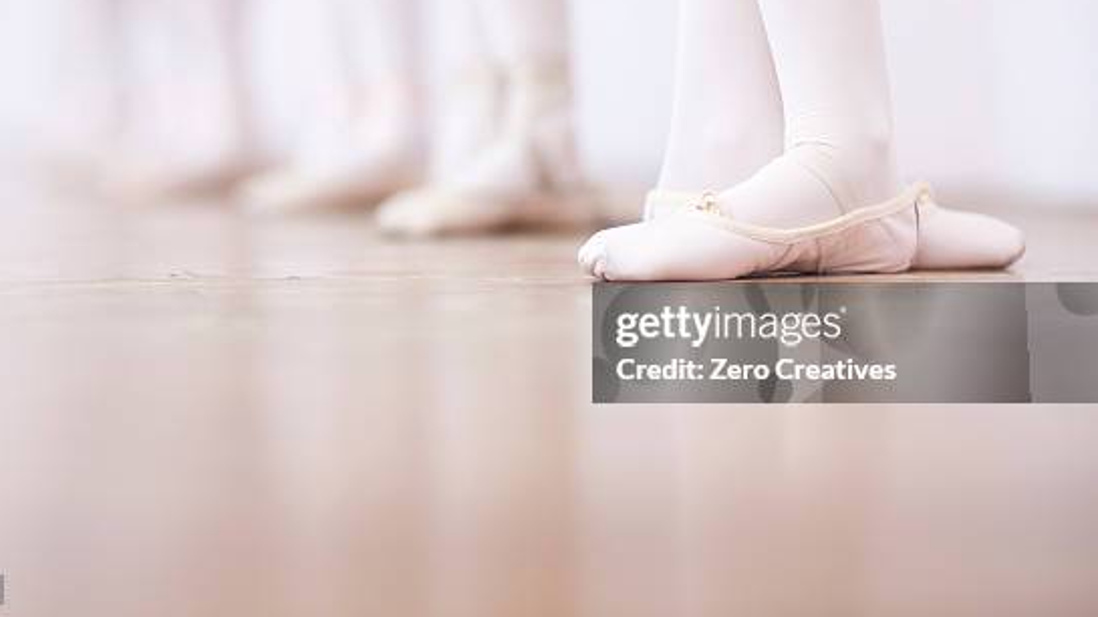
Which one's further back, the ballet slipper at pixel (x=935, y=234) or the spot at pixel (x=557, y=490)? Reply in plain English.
Of the ballet slipper at pixel (x=935, y=234) and the spot at pixel (x=557, y=490), the more remote from the camera is the ballet slipper at pixel (x=935, y=234).
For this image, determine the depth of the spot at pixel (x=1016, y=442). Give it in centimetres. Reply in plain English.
The distance from the camera to the spot at pixel (x=1016, y=442) is 103.6 centimetres.
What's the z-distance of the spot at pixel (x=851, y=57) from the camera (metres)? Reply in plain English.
The spot at pixel (x=851, y=57) is at a depth of 1.332 metres.
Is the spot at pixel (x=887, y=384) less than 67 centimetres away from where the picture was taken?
no
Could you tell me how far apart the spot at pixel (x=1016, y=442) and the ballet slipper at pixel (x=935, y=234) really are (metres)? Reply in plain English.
The vector from the spot at pixel (x=1016, y=442) to the ballet slipper at pixel (x=935, y=234) has a length of 0.370 metres.
